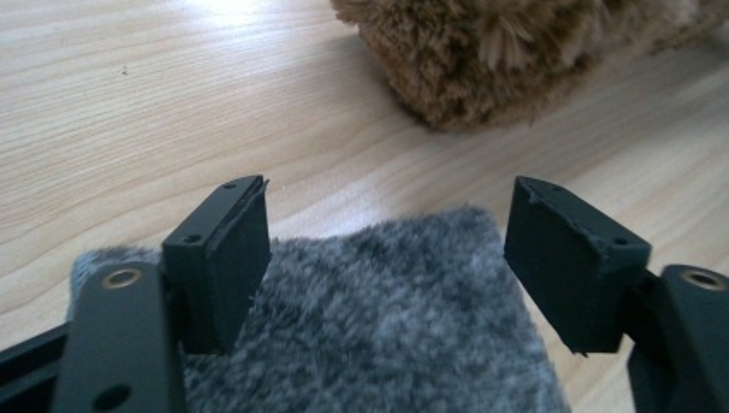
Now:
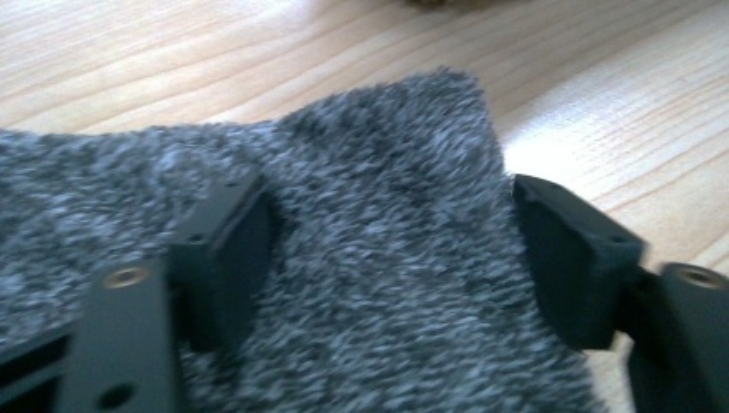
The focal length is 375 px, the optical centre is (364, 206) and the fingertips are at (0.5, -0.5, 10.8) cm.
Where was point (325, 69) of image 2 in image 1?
[364, 183]
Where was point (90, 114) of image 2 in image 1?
[168, 217]
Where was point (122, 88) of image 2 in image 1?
[194, 194]
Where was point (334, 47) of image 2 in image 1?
[369, 163]
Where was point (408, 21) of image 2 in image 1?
[424, 143]
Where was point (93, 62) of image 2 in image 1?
[165, 168]
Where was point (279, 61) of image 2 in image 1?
[326, 173]
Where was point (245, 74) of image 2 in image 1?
[299, 185]
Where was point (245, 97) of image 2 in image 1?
[301, 205]
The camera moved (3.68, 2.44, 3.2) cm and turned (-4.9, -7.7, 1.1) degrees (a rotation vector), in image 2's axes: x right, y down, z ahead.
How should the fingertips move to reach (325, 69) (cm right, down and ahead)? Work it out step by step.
In image 1: (364, 183)
Lens distortion: small
Corrected for the turn = (364, 183) rotated by (4.9, 7.7, -1.1) degrees = (414, 150)
Disparity in x = 414 - 325 = 89 px
Pixels from centre = 414 - 364 = 50 px
Depth = (focal length * move right - pixels from centre * move ahead) / disparity = (375 * 3.68 - 50 * 3.2) / 89 = (1380 - 160) / 89 = 1220 / 89 = 13.7 cm
Right of the camera = (x - centre x) * depth / focal length = (325 - 364) * 13.7 / 375 = -1.4 cm
Down from the camera = (y - centre y) * depth / focal length = (69 - 206) * 13.7 / 375 = -5.0 cm
Offset = (right, down, depth) - fingertips = (-1.4, -5.0, 13.7) - (0.5, -0.5, 10.8) = (-1.9, -4.5, 2.9) cm
Between the fingers? no
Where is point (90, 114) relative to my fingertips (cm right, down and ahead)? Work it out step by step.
In image 1: (168, 217)
Lens distortion: small
Corrected for the turn = (168, 217) rotated by (4.9, 7.7, -1.1) degrees = (228, 188)
Disparity in x = 228 - 90 = 138 px
Pixels from centre = 228 - 364 = -136 px
Depth = (focal length * move right - pixels from centre * move ahead) / disparity = (375 * 3.68 - (-136) * 3.2) / 138 = (1380 - (-435.2)) / 138 = 1815.2 / 138 = 13.2 cm
Right of the camera ~ -9.8 cm
Down from the camera ~ -3.3 cm
Offset = (right, down, depth) - fingertips = (-9.8, -3.3, 13.2) - (0.5, -0.5, 10.8) = (-10.3, -2.8, 2.4) cm
Between the fingers? no
